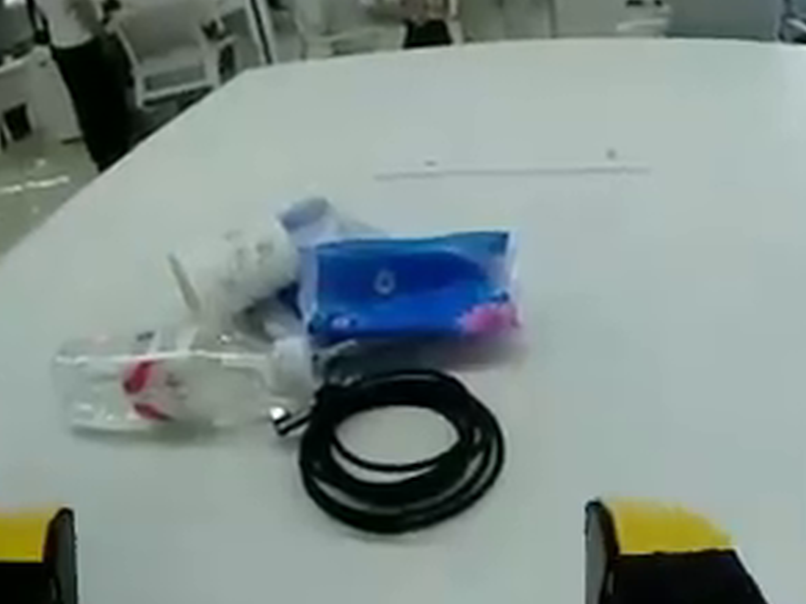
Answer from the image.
What's the real length of the blue packet at (437, 288), longest dimension? Report lengths in inches.
Answer: 5.3
I want to know how far the bottle at (186, 373) is from the camera. Report lengths in inches.
Answer: 13.2
